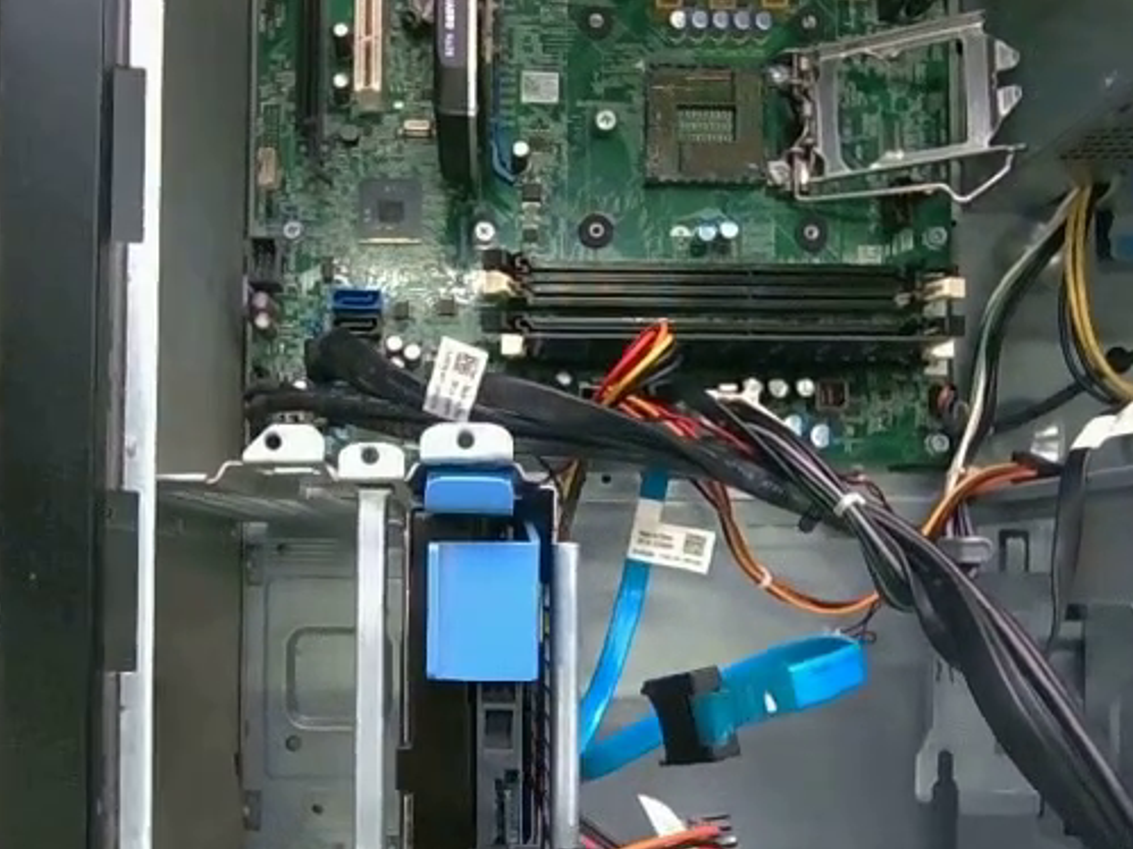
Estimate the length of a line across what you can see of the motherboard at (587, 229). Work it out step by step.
Physical span ≈ 24.2 cm
Edges: (253, 229), (950, 229)
Span in the image = 950 − 253 = 697 px
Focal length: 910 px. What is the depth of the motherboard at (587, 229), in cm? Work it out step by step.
Distance = focal length × physical span / span in the image = 910 × 24.2 / 697 = 31.6 cm
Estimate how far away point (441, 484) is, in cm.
16.5
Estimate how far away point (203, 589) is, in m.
0.271
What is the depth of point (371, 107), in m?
0.309
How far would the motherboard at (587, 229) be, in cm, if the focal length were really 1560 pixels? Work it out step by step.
Distance = focal length × physical span / span in the image = 1560 × 24.2 / 697 = 54.2 cm
